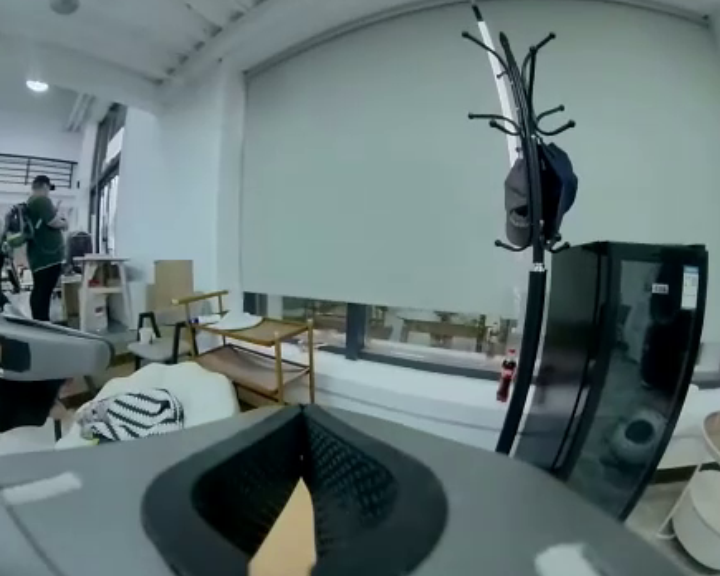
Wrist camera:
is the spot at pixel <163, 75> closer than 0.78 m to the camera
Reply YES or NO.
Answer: NO
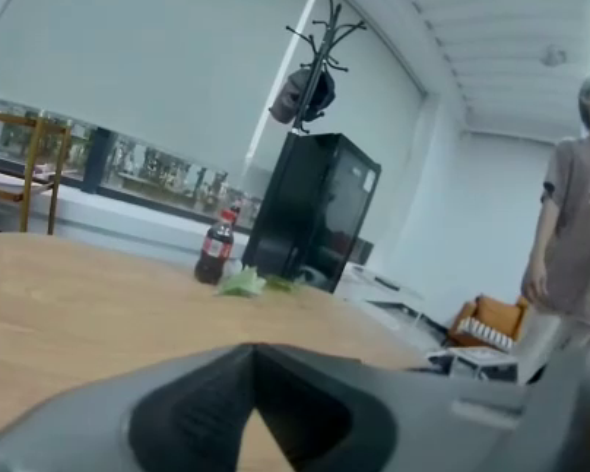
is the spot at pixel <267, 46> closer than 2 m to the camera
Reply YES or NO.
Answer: YES
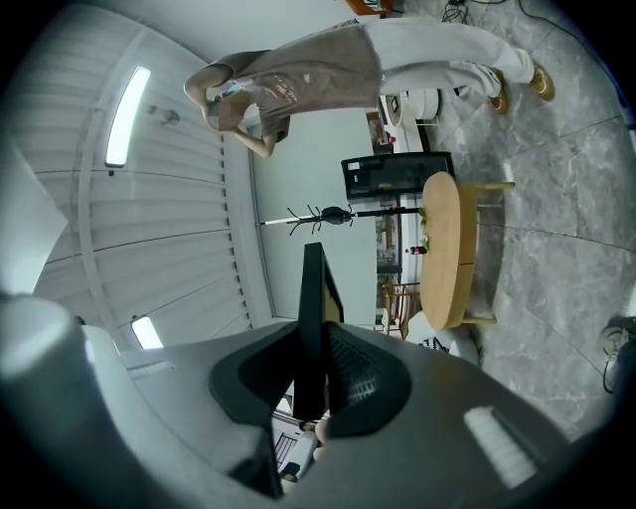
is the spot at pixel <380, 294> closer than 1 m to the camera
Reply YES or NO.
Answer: NO
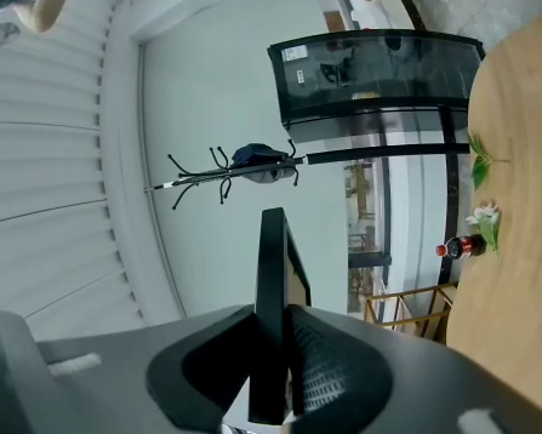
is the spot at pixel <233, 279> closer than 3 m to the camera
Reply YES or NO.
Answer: YES
